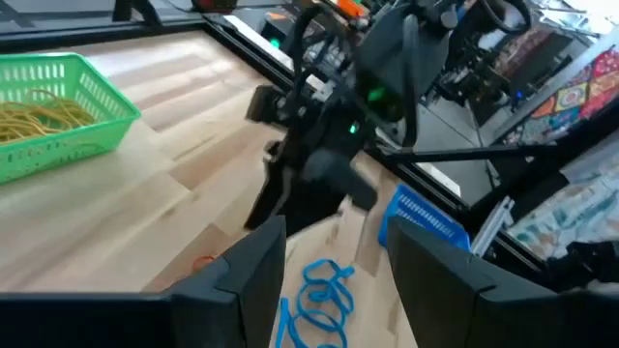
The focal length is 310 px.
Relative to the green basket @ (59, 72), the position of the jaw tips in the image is lower.
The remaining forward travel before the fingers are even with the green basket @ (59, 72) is 270 mm.
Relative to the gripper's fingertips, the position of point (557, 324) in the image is lower.
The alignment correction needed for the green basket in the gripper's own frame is 295 mm left and 46 mm up.
